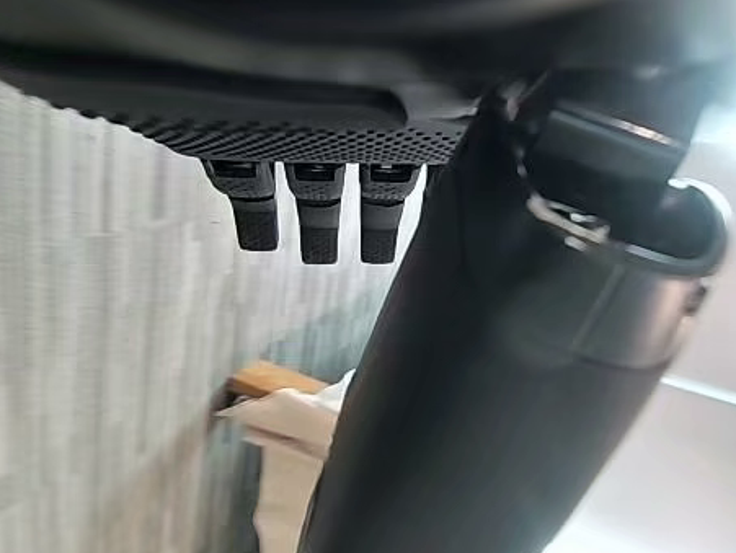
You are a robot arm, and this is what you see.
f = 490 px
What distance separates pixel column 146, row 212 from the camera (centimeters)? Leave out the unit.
95.9
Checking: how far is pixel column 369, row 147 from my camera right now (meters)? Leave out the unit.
0.091
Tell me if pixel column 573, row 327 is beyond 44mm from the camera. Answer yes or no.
Yes
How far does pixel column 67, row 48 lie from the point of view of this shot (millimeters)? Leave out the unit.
59
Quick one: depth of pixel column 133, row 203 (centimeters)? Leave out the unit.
92.5
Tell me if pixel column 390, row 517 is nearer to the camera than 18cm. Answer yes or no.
Yes
